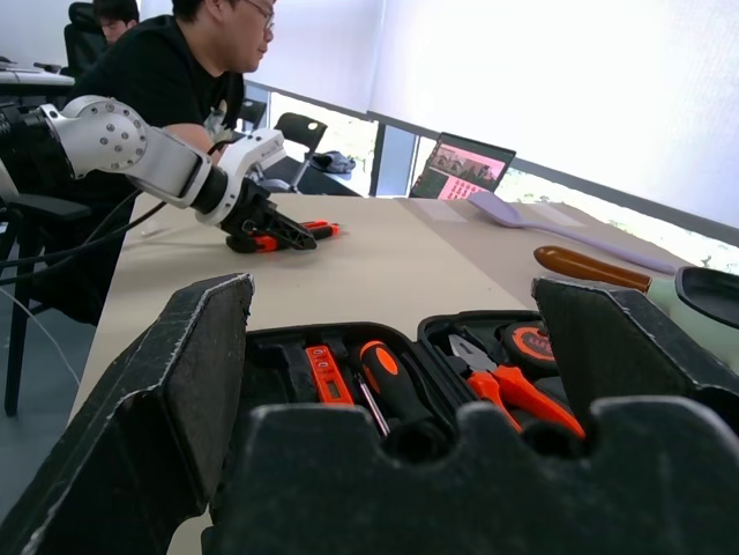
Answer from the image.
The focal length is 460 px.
1. What distance is there between the person at x=173, y=69 and the point at x=392, y=422? [centimeters] Reply in plain English.
The real-world distance between the person at x=173, y=69 and the point at x=392, y=422 is approximately 87.9 centimetres.
2. What distance is there between the point at x=53, y=112 and the point at x=315, y=213? [centimeters] Reply in plain English.
The real-world distance between the point at x=53, y=112 and the point at x=315, y=213 is approximately 35.3 centimetres.
3. What distance is there between the point at x=599, y=367 and the point at x=513, y=312? [centimeters] Reply in plain English.
The real-world distance between the point at x=599, y=367 and the point at x=513, y=312 is approximately 32.2 centimetres.
